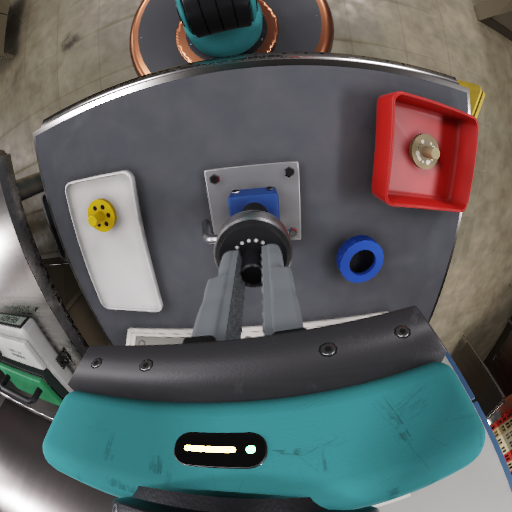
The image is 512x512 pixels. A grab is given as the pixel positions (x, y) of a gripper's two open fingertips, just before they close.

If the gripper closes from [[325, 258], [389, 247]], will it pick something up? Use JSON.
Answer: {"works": true}

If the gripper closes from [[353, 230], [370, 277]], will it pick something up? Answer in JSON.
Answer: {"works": true}

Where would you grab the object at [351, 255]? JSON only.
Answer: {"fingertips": [[333, 275], [383, 237]]}

